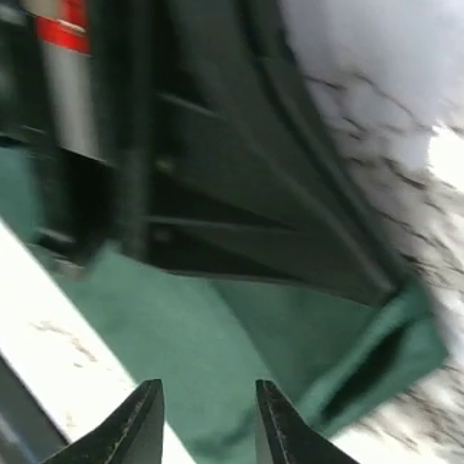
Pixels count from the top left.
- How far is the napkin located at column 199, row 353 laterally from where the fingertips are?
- My estimate is 9 mm left.
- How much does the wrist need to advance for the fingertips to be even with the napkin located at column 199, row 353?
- That'd be 80 mm.
